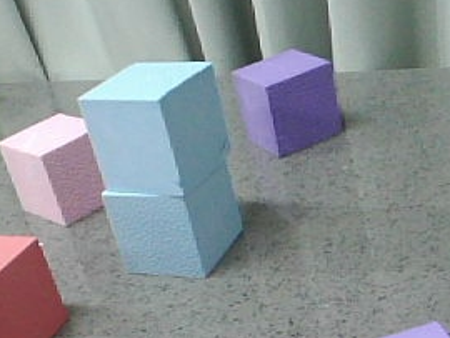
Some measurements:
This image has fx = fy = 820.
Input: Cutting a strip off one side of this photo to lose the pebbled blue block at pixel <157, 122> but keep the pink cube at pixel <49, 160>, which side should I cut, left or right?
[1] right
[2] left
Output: [1] right
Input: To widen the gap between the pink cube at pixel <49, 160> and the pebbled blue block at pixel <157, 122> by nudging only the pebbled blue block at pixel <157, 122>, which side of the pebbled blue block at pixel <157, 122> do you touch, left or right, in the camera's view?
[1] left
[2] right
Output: [1] left
